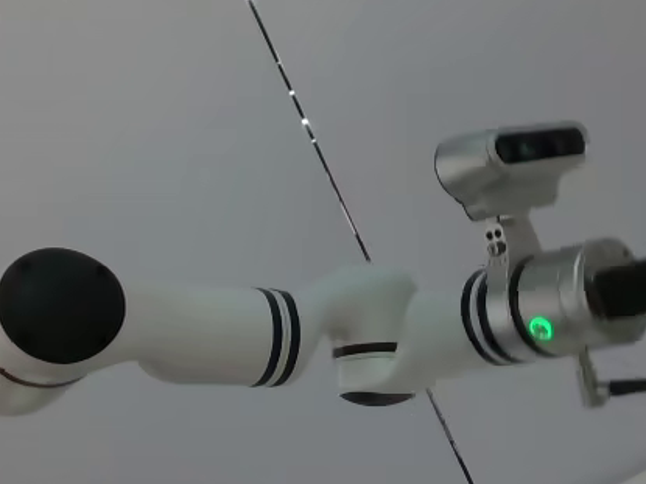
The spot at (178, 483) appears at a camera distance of 81.6cm.
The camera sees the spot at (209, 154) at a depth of 82.4cm.
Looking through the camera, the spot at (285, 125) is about 83.2cm away.
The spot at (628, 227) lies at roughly 86.4cm from the camera.
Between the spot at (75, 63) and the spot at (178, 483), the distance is 36.6cm.
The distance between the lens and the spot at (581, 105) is 86.2cm.
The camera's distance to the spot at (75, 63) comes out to 81.8cm.
